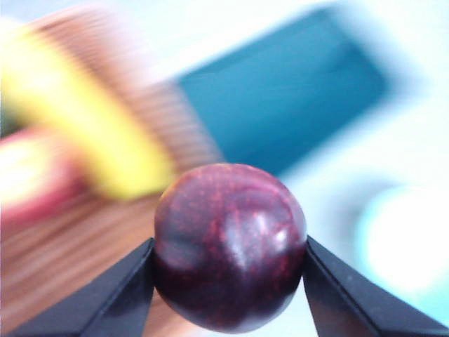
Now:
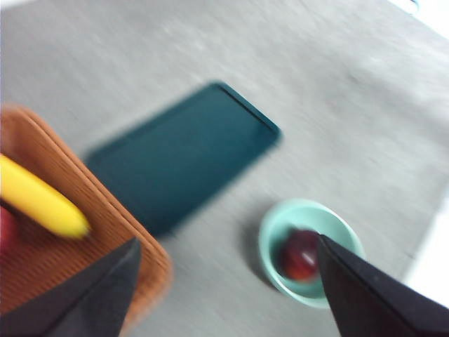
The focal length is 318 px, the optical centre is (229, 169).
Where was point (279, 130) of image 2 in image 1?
[390, 79]
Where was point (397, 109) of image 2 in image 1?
out of view
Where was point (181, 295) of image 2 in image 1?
hidden
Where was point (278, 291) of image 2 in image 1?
hidden
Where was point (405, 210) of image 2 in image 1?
out of view
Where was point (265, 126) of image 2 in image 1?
[370, 73]
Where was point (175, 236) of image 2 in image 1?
hidden
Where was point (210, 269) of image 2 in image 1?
hidden
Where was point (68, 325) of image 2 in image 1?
on the gripper
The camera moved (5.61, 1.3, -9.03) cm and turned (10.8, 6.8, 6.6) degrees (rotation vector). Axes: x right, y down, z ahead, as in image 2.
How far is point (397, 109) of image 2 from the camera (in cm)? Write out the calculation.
Same point in image 1: out of view, so can't triangulate
Estimated depth ≈ 61.6 cm
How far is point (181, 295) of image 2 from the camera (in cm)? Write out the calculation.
Same point in image 1: hidden, so can't triangulate
Estimated depth ≈ 36.5 cm
